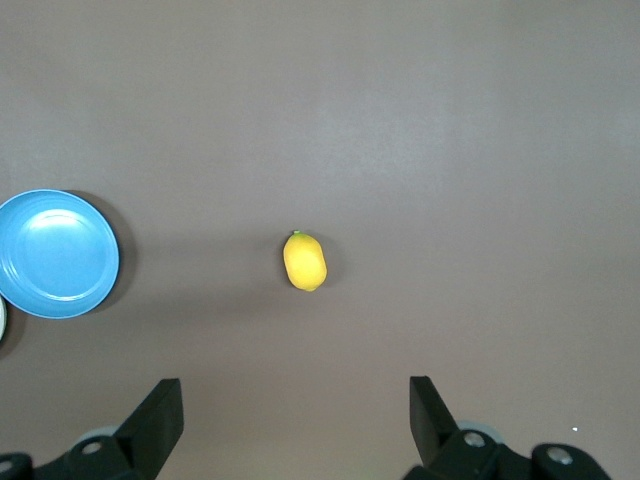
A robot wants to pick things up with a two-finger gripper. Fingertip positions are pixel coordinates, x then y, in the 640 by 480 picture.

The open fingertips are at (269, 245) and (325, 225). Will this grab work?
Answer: No

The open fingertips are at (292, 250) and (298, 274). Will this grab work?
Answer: No

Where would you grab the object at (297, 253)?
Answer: [[280, 266], [329, 254]]

